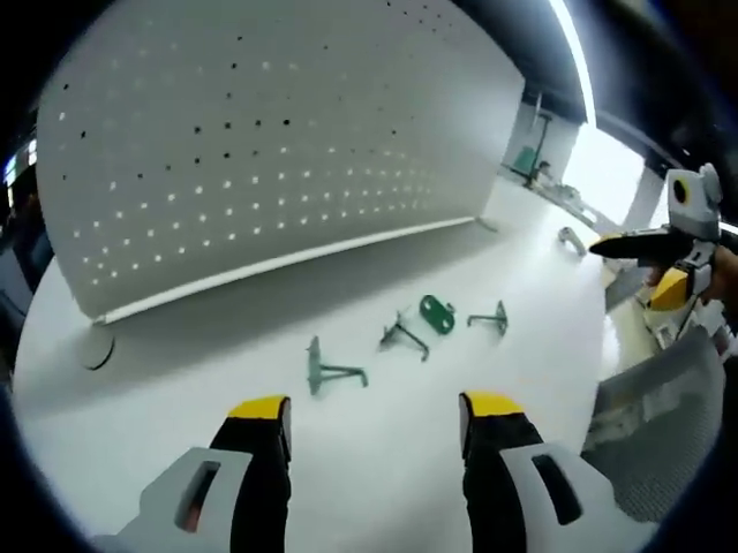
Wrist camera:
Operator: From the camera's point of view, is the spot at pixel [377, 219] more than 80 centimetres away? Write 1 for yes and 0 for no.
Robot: 0
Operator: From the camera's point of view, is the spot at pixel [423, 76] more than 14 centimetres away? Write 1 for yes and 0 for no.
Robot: 1
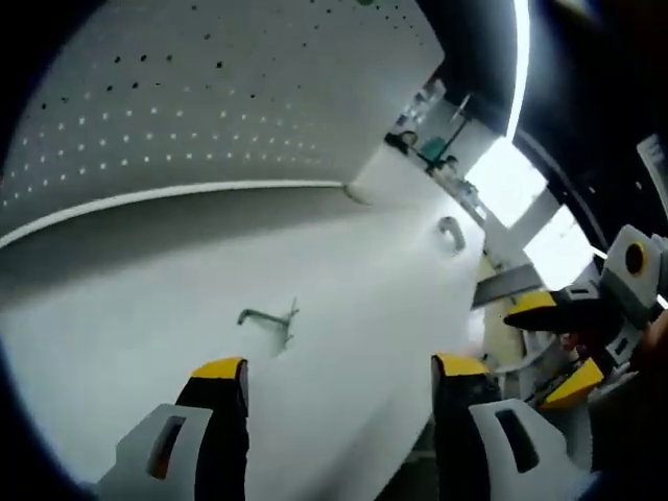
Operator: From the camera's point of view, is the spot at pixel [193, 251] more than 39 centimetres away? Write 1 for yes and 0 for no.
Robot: 0
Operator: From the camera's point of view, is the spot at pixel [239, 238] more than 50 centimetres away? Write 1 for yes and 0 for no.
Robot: 0
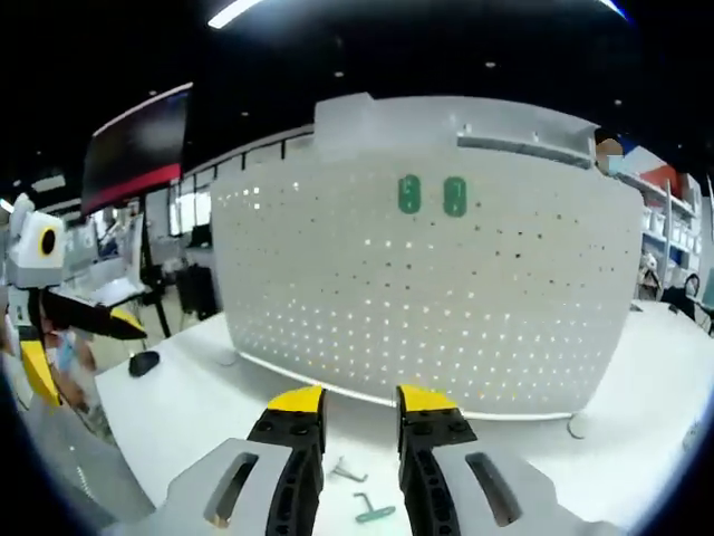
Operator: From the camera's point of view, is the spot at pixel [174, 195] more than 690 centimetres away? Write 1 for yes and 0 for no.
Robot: 0
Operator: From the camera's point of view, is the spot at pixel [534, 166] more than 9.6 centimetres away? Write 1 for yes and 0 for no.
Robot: 1
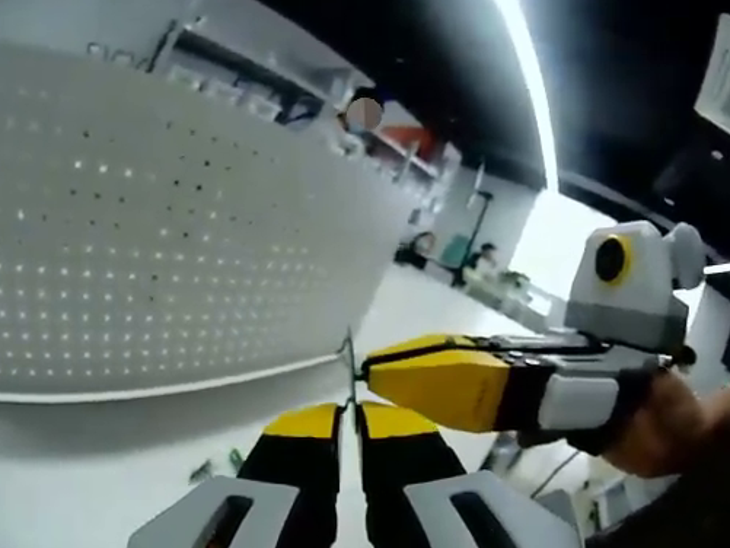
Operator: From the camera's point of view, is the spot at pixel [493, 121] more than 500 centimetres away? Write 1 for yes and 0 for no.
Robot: 0
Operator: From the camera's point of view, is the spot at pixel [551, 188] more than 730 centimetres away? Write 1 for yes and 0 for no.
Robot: 0
